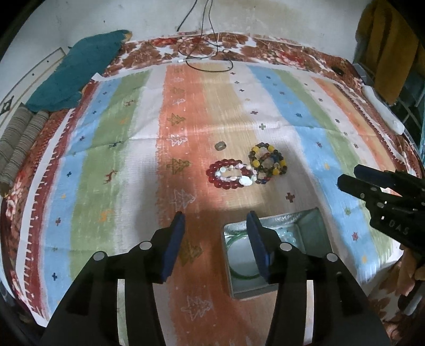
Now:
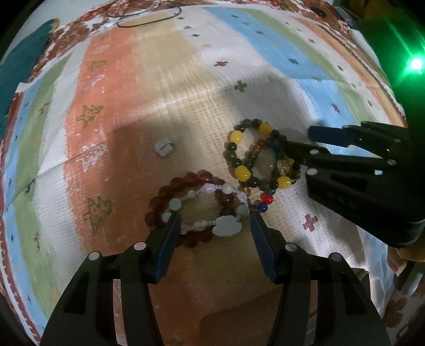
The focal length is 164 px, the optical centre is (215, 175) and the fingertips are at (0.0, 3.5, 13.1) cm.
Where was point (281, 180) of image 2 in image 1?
[274, 170]
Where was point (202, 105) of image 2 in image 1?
[242, 132]
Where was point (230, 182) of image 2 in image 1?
[250, 166]
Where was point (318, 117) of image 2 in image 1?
[303, 147]
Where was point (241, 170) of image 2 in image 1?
[255, 161]
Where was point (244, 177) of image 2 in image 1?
[257, 164]
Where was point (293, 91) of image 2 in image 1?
[290, 132]
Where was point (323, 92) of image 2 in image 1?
[312, 135]
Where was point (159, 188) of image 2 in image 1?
[215, 161]
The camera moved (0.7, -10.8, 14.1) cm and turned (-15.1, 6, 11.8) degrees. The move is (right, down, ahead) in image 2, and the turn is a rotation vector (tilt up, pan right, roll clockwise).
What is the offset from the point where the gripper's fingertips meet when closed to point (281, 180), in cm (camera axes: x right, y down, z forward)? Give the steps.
Same point in image 1: (274, 170)
Lens distortion: small
Without the rotation = (274, 170) rotated by (15.1, -6, -11.8) degrees = (251, 116)
Disparity in y = 116 − 180 = -64 px
Pixels from centre = 116 − 175 = -59 px
Depth = (focal length × move down − pixels from centre × move ahead) / disparity = (164 × (-10.8) − (-59) × 14.1) / (-64) = (-1771.2 − (-831.9)) / (-64) = -939.3 / (-64) = 14.7 cm
Right of the camera ≈ 6.3 cm
Down from the camera ≈ 0.5 cm
From the fingertips = (right, down, depth) − fingertips = (6.3, 0.5, 14.7) − (0.0, 3.5, 13.1) = (6.3, -3.0, 1.6) cm
If I closed now, would that point be between the fingertips? no
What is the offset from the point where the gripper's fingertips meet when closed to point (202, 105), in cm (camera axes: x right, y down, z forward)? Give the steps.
Same point in image 1: (242, 132)
Lens distortion: small
Without the rotation = (242, 132) rotated by (15.1, -6, -11.8) degrees = (212, 79)
Disparity in y = 79 − 105 = -26 px
Pixels from centre = 79 − 175 = -96 px
Depth = (focal length × move down − pixels from centre × move ahead) / disparity = (164 × (-10.8) − (-96) × 14.1) / (-26) = (-1771.2 − (-1353.6)) / (-26) = -417.6 / (-26) = 16.1 cm
Right of the camera ≈ -1.3 cm
Down from the camera ≈ -7.4 cm
From the fingertips = (right, down, depth) − fingertips = (-1.3, -7.4, 16.1) − (0.0, 3.5, 13.1) = (-1.3, -10.9, 3.0) cm
If I closed now, would that point be between the fingertips? no
